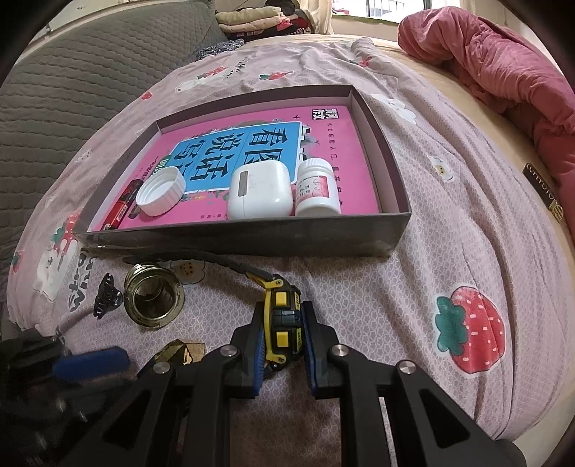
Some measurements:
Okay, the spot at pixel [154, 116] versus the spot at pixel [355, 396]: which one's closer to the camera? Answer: The spot at pixel [355, 396]
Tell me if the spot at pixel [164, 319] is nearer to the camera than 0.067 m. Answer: No
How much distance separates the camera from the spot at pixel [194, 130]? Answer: 0.263 m
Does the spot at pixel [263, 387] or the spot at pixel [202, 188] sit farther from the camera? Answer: The spot at pixel [202, 188]
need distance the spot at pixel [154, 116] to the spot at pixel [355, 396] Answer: 0.553 m
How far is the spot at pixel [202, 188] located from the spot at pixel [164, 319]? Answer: 0.116 m
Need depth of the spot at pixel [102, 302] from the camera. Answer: 0.140 m
